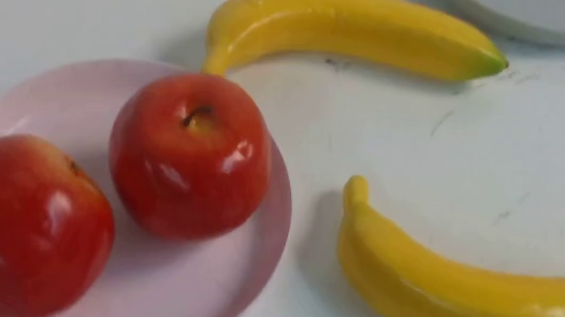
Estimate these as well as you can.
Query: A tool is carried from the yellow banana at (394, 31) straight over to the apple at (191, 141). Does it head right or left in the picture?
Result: Left
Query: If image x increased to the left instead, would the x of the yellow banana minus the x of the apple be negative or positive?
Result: Negative
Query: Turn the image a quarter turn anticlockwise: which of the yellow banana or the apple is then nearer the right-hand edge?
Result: The apple
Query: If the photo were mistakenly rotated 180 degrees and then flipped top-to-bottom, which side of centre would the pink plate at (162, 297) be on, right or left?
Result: Right
